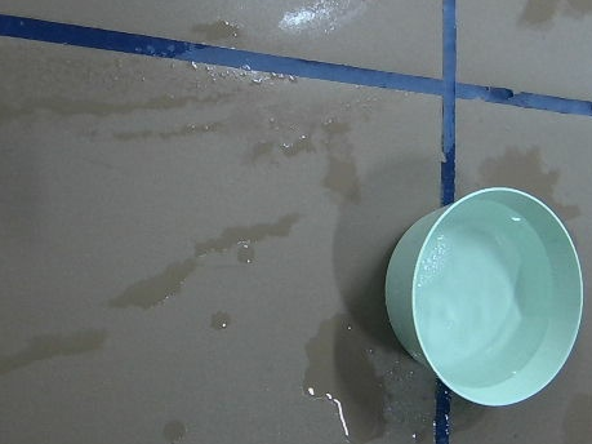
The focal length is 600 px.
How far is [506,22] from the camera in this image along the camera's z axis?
1.313 feet

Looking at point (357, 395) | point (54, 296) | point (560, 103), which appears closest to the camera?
point (54, 296)

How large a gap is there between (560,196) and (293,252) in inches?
7.91

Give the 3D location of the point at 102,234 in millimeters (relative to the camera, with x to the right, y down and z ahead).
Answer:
(-96, 6, 292)

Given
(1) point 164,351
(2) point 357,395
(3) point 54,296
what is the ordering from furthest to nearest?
(2) point 357,395, (1) point 164,351, (3) point 54,296

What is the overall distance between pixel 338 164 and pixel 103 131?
5.21 inches

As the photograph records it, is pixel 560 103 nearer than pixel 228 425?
No

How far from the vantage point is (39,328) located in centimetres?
27.9

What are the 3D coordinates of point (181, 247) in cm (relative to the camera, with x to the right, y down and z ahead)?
(-5.9, 1.3, 30.8)

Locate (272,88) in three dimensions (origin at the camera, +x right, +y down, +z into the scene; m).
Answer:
(-0.013, -0.074, 0.331)

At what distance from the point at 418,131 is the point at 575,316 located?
0.143 metres

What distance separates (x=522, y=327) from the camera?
38.1cm

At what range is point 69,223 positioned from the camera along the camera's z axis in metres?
0.285

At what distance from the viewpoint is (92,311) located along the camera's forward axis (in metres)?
0.289

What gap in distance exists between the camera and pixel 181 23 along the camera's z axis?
30.9cm

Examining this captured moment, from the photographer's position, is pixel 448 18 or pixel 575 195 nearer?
pixel 448 18

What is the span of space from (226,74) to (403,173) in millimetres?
122

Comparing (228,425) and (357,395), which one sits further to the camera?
(357,395)

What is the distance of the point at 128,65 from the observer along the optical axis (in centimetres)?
29.8

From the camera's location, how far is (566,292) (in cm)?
37.1

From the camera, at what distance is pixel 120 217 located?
295 mm

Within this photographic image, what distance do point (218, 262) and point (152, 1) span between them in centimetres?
14.0

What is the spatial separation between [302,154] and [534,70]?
7.19 inches
